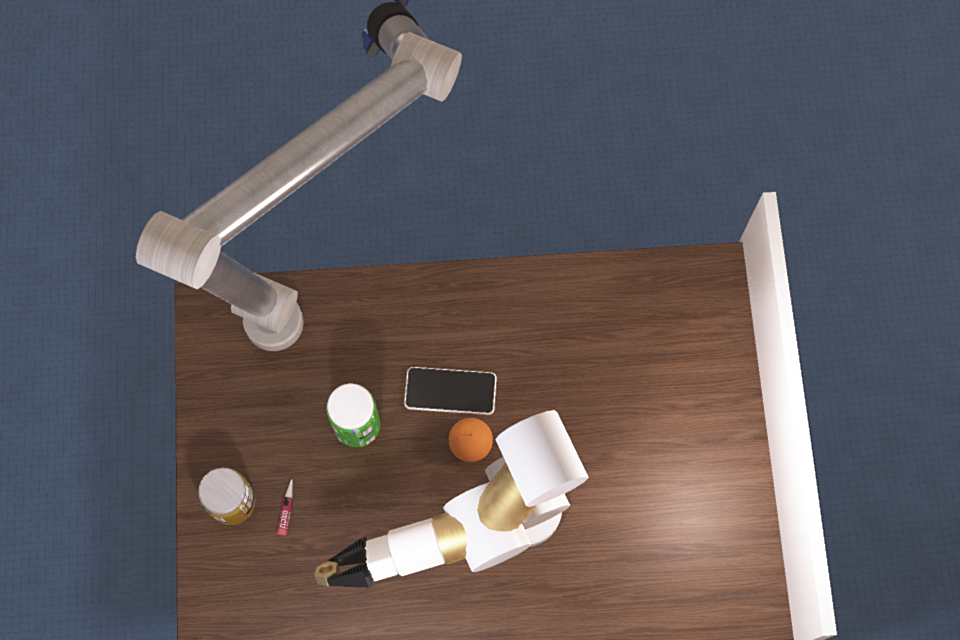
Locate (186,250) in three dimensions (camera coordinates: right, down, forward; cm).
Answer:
(-36.2, -8.6, 179.4)

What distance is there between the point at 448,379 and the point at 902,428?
1275 millimetres

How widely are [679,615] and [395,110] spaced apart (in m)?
0.909

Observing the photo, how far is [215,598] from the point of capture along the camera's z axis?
228.9 cm

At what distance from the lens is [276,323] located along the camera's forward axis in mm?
2276

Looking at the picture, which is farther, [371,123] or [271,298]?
[271,298]

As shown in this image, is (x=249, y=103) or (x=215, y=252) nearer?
(x=215, y=252)

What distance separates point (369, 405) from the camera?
2243mm

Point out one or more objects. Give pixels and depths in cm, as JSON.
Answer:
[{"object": "jar", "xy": [227, 496], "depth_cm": 223.6}, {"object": "phone", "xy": [450, 390], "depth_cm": 238.1}]

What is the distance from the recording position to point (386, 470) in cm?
235.0

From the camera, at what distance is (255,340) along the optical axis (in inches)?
93.69

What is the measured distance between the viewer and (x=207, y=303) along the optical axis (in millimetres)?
2433

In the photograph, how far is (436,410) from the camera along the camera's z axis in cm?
237.2

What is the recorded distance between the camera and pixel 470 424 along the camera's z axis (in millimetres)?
2310

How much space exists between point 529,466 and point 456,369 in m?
0.492

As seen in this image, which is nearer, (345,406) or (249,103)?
(345,406)

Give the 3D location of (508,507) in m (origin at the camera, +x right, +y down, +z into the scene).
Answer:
(0.039, 0.257, 1.993)

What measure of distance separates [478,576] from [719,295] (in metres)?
0.618
